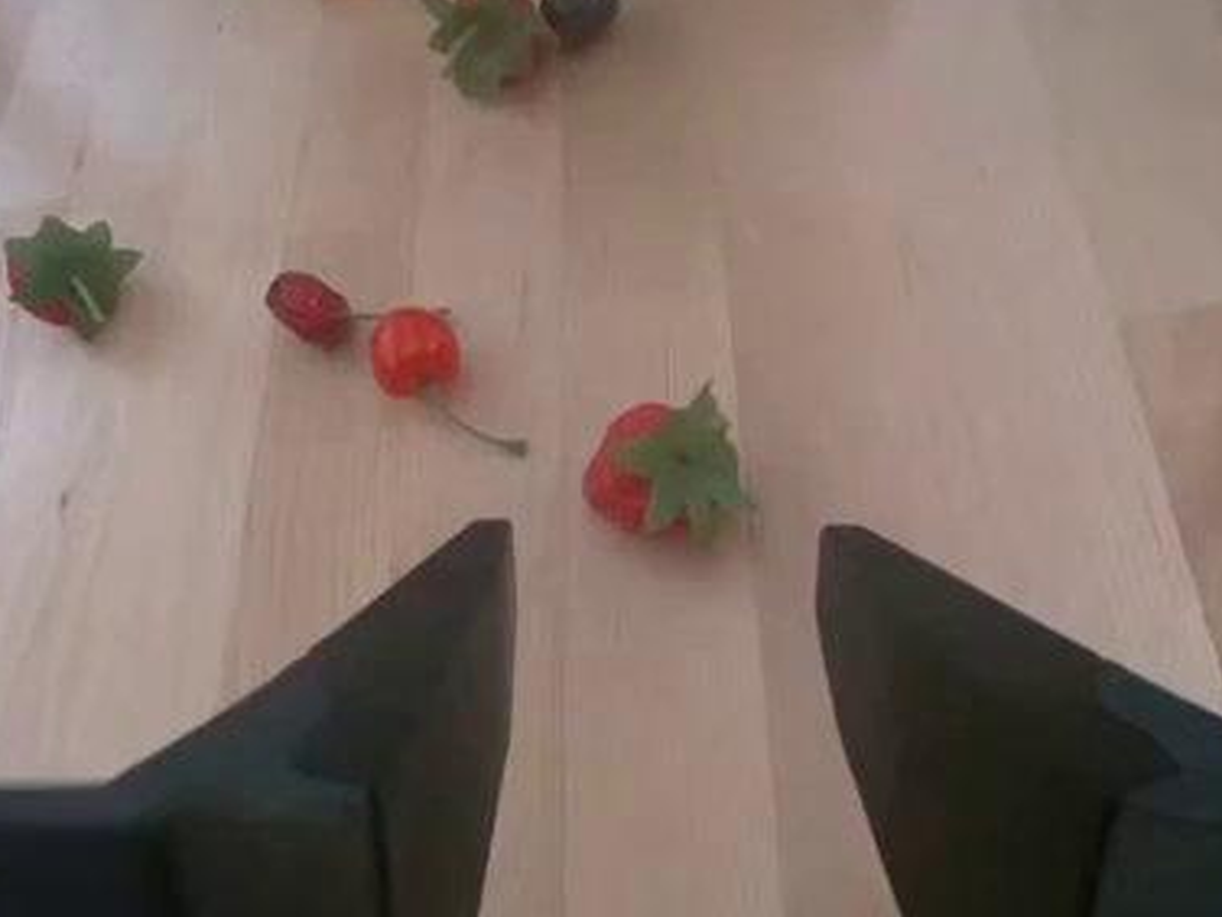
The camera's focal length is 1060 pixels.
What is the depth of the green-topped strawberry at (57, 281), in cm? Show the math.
Real span ~ 3.2 cm
Endpoints: (39, 318), (85, 228)
Span in the image = sqrt((85 - 39)**2 + (318 - 228)**2) = 101 px
Depth = focal length * real span / span in the image = 1060 * 3.2 / 101 = 33.6 cm
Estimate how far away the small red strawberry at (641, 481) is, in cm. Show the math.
Real span ~ 3.8 cm
Endpoints: (586, 499), (735, 453)
Span in the image = sqrt((735 - 586)**2 + (499 - 453)**2) = 156 px
Depth = focal length * real span / span in the image = 1060 * 3.8 / 156 = 25.8 cm
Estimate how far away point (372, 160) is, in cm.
34.9
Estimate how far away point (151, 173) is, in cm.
37.7
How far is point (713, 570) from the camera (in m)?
0.251
